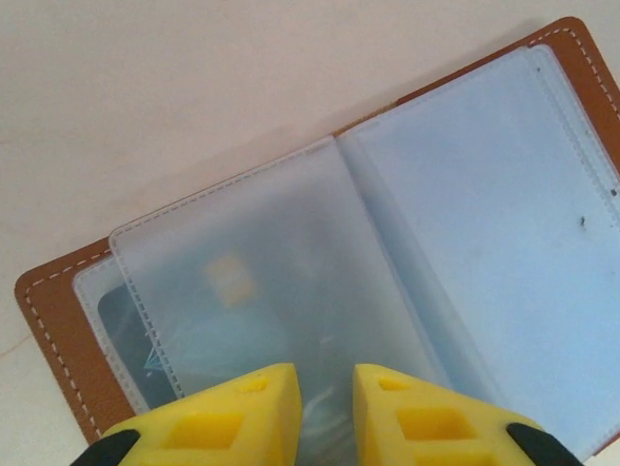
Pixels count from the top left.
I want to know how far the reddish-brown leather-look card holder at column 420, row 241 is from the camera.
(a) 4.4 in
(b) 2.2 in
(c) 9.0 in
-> (a)
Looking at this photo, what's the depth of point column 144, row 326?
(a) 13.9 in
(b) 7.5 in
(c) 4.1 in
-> (c)
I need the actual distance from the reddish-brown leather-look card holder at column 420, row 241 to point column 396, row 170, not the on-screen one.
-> 0.8 in.
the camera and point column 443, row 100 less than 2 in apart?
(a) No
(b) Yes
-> (a)
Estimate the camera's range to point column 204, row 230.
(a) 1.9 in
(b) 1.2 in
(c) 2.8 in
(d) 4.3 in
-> (d)
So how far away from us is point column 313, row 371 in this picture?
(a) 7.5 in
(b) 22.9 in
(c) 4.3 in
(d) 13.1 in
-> (c)
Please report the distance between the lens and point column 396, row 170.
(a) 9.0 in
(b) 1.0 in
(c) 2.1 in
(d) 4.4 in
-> (d)
